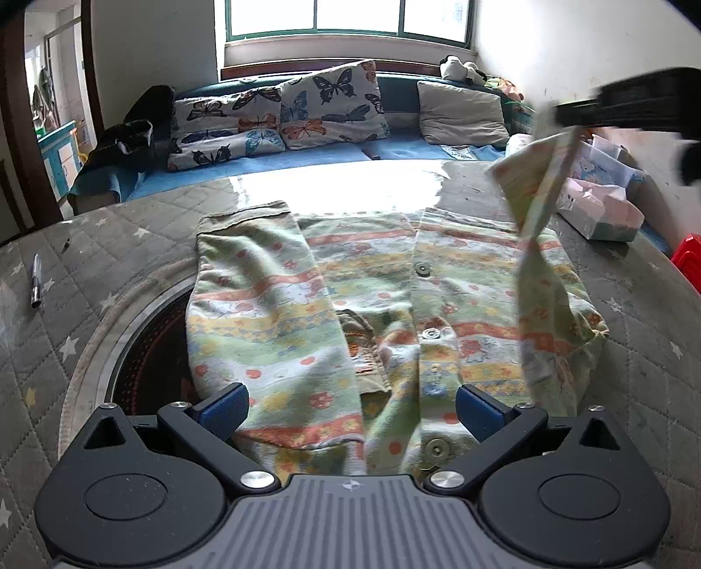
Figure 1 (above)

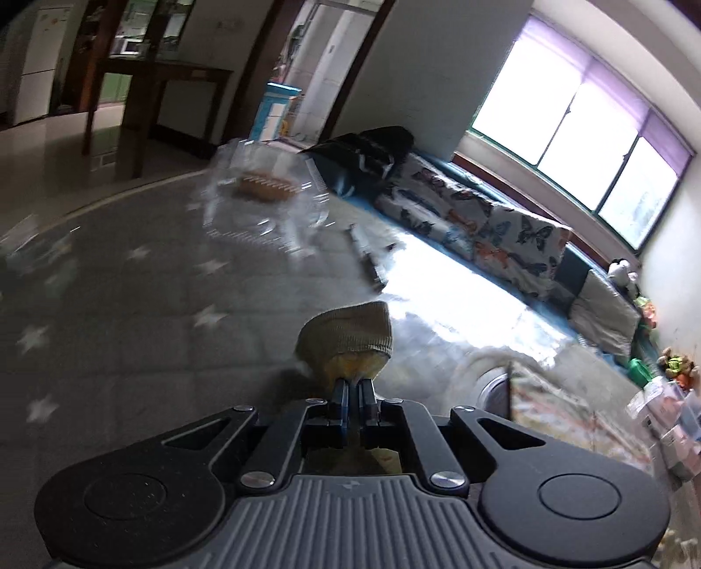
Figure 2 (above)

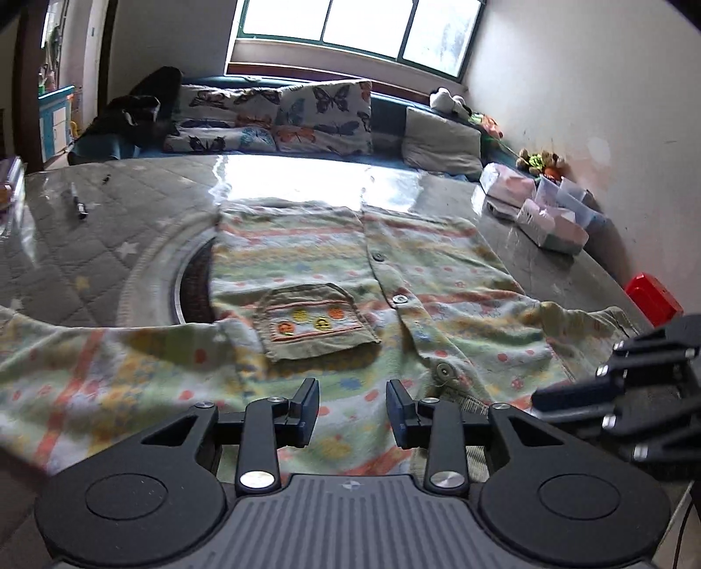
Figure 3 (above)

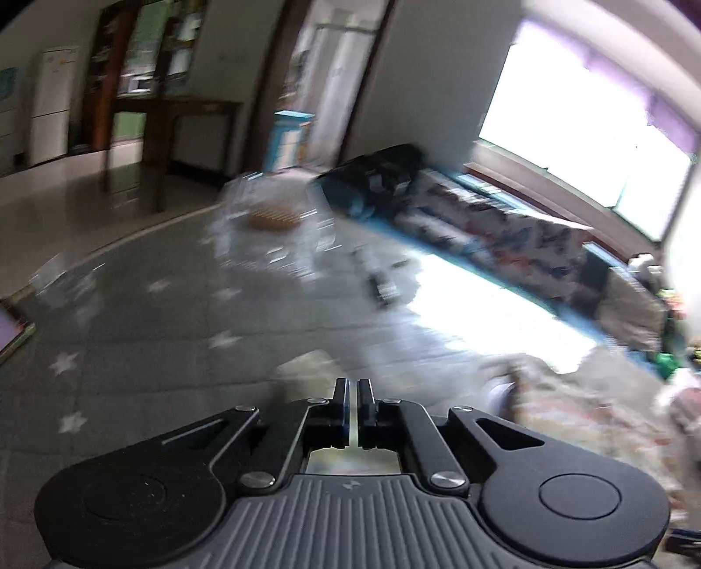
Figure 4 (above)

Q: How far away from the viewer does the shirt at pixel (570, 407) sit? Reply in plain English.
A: About 331 millimeters from the camera.
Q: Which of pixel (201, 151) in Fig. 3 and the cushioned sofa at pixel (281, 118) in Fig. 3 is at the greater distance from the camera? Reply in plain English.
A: The farther one is the cushioned sofa at pixel (281, 118) in Fig. 3.
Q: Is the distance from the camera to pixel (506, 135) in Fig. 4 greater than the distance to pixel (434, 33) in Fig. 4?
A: Yes.
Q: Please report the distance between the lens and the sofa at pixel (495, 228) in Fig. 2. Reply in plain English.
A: Around 1703 millimeters.
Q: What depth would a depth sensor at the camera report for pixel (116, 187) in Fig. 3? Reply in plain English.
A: It's 338 millimeters away.
